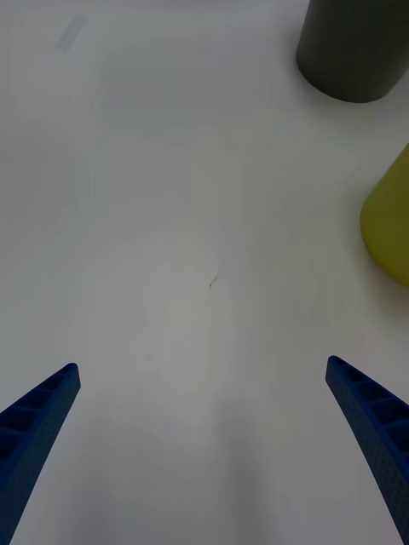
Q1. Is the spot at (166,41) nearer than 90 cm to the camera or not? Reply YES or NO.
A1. YES.

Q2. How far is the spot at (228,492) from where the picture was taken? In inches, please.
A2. 11.0 in.

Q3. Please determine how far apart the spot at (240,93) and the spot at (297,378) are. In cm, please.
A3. 37.8 cm.

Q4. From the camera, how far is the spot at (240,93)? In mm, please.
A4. 458 mm.

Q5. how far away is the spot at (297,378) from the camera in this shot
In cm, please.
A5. 32.4 cm.

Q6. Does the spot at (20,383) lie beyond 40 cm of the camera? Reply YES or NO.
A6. NO.

